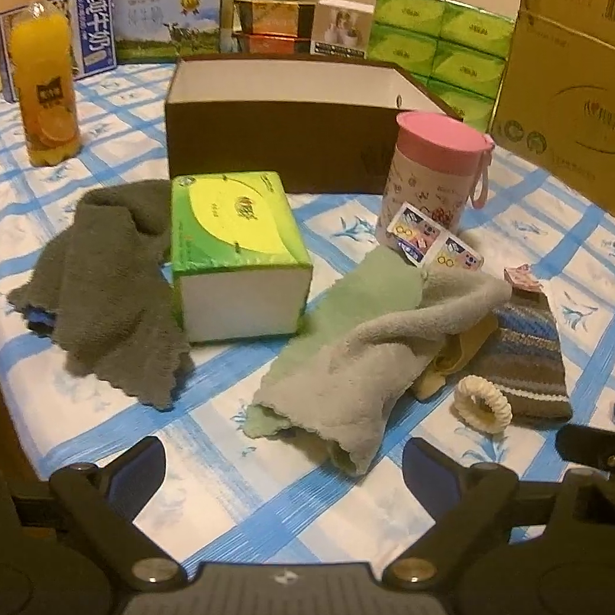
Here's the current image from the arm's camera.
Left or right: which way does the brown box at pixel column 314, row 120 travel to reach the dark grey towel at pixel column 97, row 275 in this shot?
Left.
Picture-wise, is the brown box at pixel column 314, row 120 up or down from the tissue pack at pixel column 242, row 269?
Up.
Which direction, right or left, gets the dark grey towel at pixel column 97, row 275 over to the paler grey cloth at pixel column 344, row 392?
Right.
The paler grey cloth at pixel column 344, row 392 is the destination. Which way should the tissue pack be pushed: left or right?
Right.
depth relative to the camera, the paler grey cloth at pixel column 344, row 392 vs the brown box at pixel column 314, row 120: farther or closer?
Closer.
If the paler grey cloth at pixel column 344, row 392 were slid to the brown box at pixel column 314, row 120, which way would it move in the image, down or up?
Up.
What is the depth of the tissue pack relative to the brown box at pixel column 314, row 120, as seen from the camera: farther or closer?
Closer.
